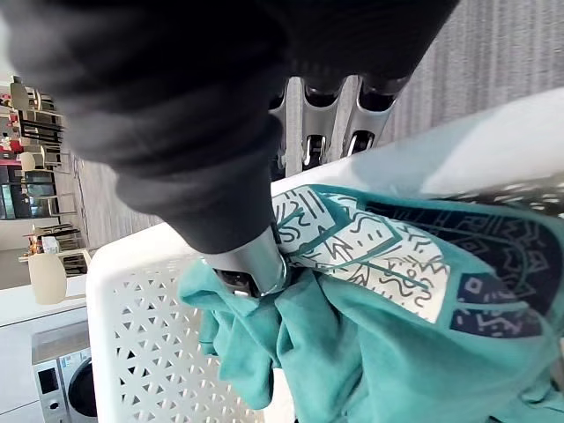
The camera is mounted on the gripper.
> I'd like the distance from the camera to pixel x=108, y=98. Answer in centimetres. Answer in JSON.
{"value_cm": 4.1}
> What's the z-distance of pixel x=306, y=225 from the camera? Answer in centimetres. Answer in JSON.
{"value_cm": 9.3}
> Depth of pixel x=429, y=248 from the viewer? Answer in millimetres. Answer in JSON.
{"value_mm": 84}
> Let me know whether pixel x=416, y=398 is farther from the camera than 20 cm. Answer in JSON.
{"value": false}
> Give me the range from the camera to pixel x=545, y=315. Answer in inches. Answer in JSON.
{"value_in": 3.3}
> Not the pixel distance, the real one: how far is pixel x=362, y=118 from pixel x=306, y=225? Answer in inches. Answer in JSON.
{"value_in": 2.6}
